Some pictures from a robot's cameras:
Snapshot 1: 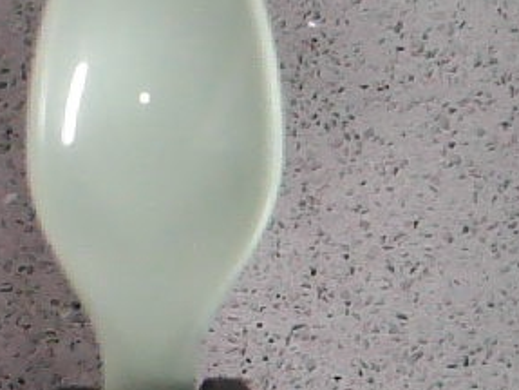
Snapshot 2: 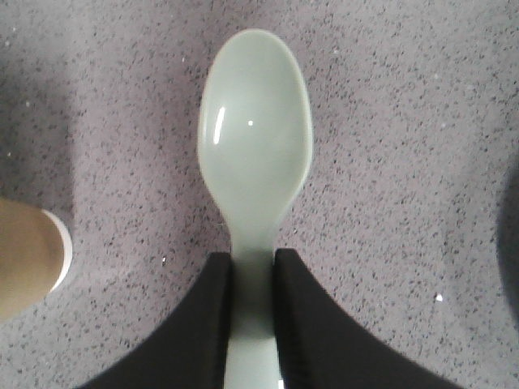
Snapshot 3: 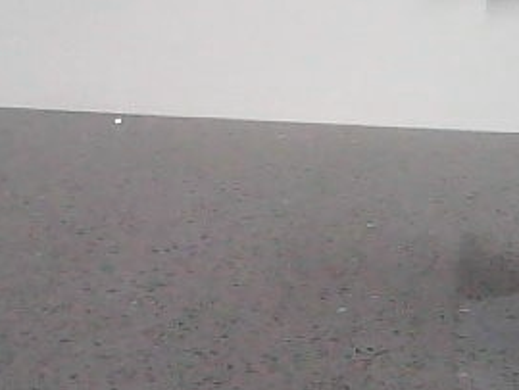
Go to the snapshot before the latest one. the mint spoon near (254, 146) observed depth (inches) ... 5.1
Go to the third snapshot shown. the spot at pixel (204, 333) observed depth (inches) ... 13.9
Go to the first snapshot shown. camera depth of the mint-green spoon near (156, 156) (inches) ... 5.2
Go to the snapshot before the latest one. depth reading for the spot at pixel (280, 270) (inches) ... 4.0
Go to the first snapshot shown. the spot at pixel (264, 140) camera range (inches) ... 5.4
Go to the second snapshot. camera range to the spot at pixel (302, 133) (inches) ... 5.2
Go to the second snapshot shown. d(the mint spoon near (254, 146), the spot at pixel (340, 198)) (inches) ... 5.7
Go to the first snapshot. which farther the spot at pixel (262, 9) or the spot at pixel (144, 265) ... spot at pixel (262, 9)
